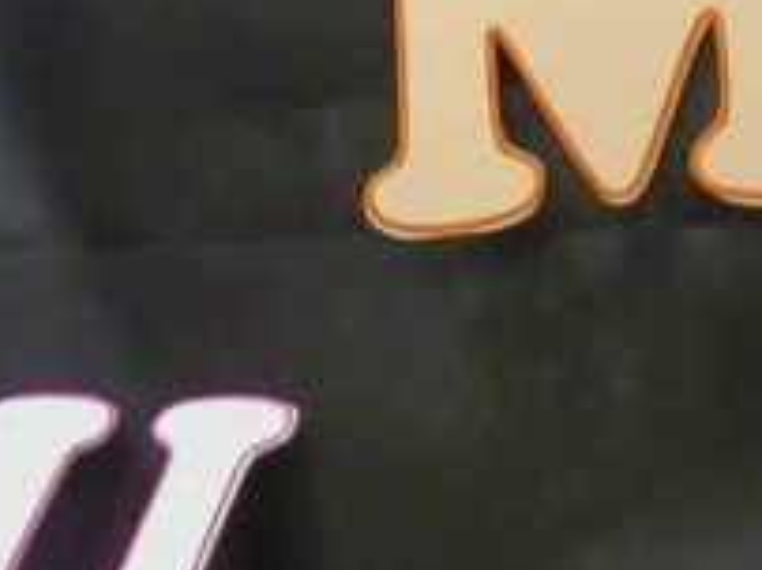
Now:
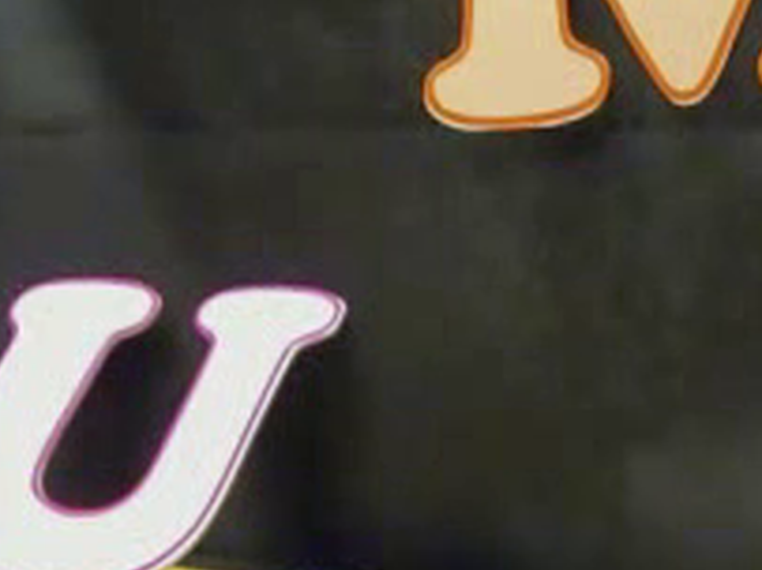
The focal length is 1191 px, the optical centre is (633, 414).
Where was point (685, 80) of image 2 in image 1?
[618, 180]
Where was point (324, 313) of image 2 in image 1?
[277, 420]
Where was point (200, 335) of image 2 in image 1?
[157, 446]
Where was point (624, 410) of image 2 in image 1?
[577, 504]
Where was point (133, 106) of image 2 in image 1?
[81, 220]
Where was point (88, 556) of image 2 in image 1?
out of view
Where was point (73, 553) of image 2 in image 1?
out of view
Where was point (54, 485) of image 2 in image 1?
out of view
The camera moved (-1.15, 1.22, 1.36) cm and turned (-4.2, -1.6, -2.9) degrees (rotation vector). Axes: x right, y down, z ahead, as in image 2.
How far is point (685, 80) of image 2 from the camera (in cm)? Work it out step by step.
Same point in image 1: (618, 180)
Lens distortion: too large to triangulate
Depth ≈ 74.5 cm
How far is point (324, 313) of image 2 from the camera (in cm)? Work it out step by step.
Same point in image 1: (277, 420)
Lens distortion: too large to triangulate
Depth ≈ 84.6 cm
